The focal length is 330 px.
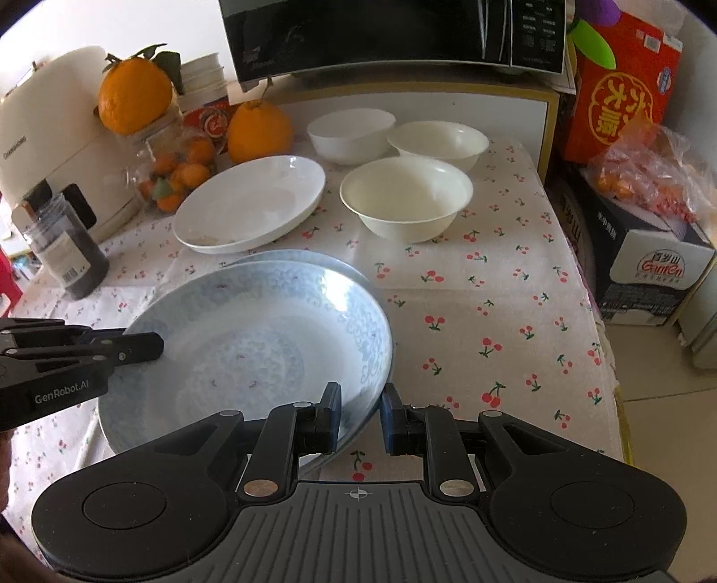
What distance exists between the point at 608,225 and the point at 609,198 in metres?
0.06

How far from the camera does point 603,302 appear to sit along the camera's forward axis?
0.52 m

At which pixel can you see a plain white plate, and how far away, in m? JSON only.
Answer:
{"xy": [251, 202], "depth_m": 0.370}

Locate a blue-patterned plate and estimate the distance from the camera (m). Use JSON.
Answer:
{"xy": [251, 340], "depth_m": 0.199}

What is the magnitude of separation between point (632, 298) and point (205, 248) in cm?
70.2

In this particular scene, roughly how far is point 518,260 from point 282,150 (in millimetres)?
333

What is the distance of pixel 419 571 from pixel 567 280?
10.59 inches

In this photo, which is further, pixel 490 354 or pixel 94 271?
pixel 94 271

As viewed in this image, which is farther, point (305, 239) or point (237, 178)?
point (237, 178)

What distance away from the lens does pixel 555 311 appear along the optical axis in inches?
8.85

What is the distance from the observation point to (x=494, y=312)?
0.23 metres

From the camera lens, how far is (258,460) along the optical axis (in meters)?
0.07

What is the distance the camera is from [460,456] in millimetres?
67

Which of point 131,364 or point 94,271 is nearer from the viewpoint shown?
point 131,364

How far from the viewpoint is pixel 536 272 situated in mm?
251

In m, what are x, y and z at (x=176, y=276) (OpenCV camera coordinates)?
(-0.186, -0.033, 0.302)

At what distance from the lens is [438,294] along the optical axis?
0.25 m

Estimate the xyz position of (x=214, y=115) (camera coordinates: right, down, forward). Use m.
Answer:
(-0.218, -0.289, 0.405)

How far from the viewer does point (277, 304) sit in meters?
0.21
